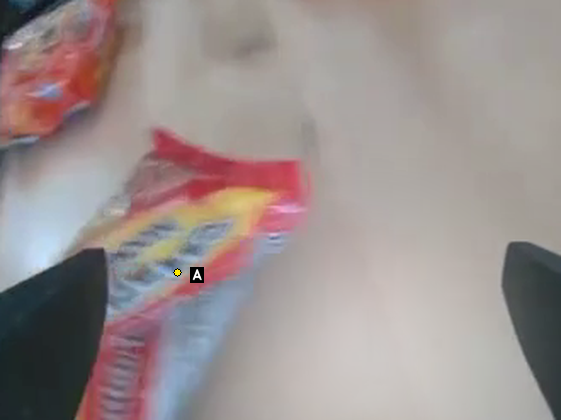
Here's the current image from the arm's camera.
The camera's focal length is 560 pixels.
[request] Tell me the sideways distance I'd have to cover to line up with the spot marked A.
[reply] That's 1.4in left.
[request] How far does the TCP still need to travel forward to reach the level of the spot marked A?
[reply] The spot marked A is 2.4in ahead.
